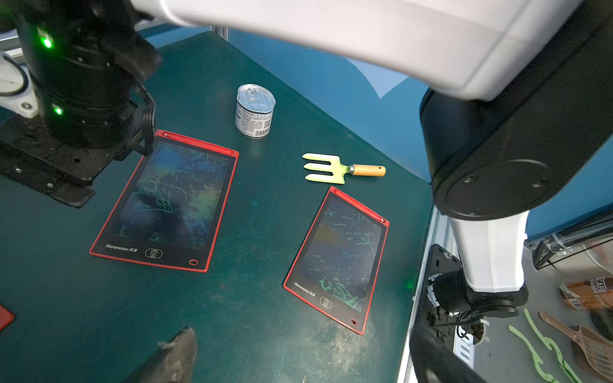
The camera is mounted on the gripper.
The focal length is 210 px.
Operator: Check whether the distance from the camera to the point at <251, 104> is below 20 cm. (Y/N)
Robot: N
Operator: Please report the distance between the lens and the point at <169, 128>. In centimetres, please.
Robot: 38.7 cm
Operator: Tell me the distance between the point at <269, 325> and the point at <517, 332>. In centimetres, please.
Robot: 50.0 cm
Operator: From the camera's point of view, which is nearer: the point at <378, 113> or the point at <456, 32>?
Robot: the point at <456, 32>
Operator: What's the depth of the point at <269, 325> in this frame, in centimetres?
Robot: 29.6 cm
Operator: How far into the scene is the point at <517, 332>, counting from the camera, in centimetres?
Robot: 42.6 cm
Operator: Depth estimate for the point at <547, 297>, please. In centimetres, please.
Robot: 50.1 cm
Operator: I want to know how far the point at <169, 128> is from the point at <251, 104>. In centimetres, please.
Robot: 15.3 cm
